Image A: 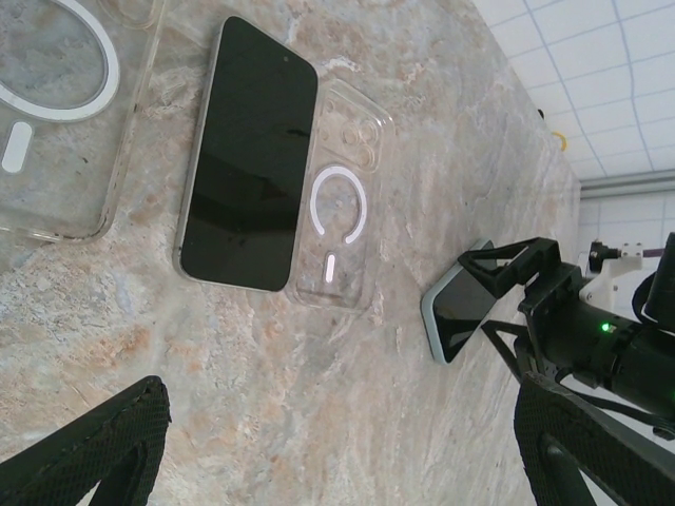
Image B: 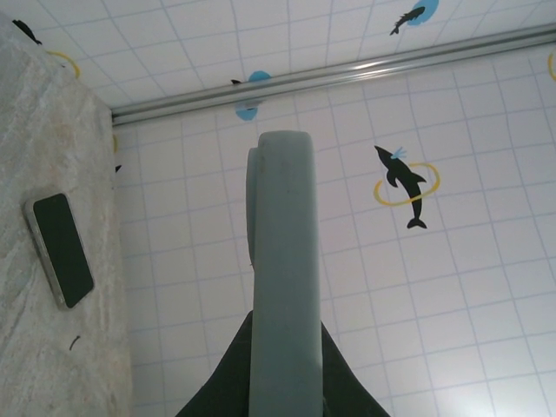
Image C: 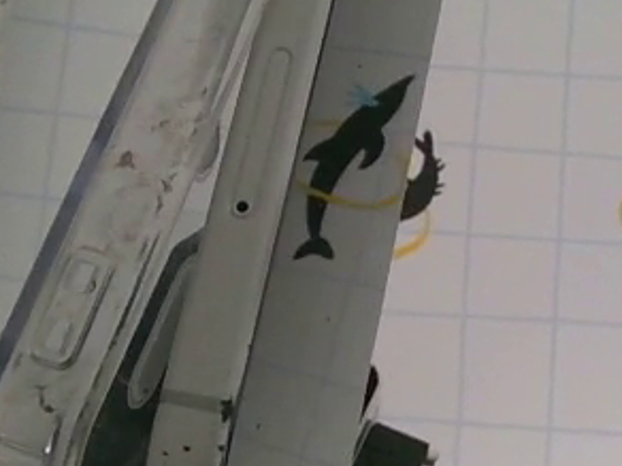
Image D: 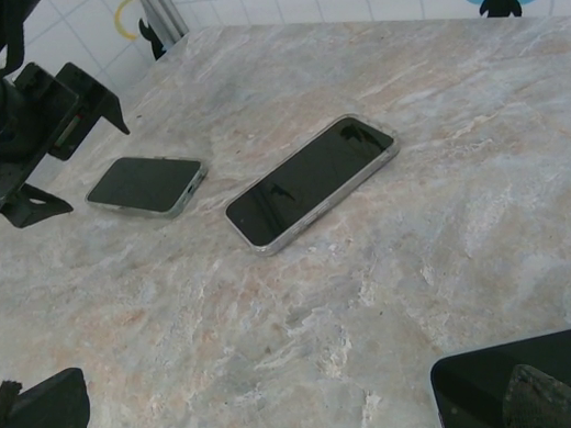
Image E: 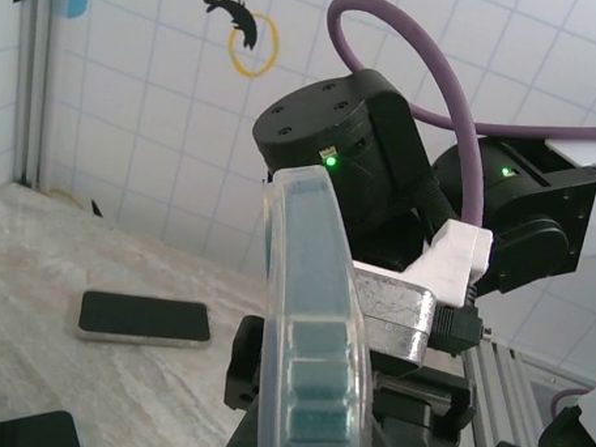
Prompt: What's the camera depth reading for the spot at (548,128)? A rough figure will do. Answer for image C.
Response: ~69 cm

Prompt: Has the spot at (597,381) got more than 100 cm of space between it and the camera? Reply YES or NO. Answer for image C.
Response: NO

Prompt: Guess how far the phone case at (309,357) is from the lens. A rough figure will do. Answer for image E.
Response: ~6 cm

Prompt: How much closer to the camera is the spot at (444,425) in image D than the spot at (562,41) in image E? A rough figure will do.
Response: 41 cm

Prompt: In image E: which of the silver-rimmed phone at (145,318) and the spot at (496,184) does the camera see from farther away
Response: the silver-rimmed phone at (145,318)

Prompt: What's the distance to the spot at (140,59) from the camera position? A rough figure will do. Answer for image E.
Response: ~72 cm

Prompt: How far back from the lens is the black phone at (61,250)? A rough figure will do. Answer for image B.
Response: ~44 cm

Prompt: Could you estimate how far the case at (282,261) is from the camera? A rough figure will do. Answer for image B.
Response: ~6 cm

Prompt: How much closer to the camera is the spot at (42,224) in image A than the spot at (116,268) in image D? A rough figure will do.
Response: 24 cm

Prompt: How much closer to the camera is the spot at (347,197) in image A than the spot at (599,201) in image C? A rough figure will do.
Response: 38 cm

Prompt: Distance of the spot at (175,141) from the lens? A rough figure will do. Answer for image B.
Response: ~73 cm

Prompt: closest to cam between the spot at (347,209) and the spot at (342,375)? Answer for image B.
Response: the spot at (342,375)

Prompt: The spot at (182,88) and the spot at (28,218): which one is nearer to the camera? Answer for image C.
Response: the spot at (182,88)

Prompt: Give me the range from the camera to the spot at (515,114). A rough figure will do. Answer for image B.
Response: ~70 cm

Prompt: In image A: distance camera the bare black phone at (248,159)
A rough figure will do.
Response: ~23 cm

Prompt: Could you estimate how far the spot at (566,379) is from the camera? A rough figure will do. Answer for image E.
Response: ~76 cm

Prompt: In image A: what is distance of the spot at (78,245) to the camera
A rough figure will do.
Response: ~18 cm

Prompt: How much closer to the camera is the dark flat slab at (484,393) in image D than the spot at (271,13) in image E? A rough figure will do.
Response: 46 cm

